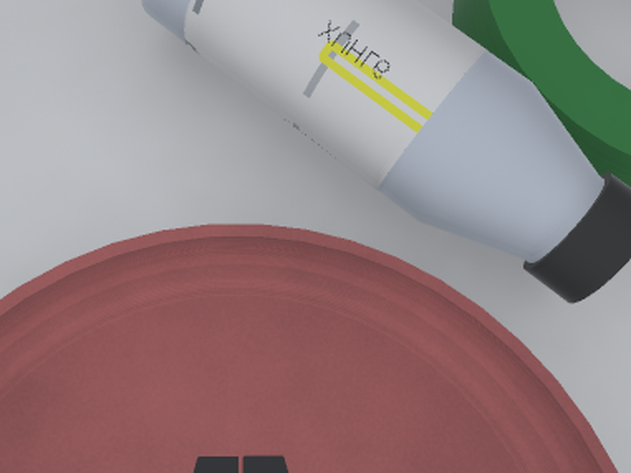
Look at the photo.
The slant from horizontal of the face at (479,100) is 6°.
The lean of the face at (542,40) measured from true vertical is 90°.
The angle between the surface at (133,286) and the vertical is 49°.
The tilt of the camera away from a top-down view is 22°.
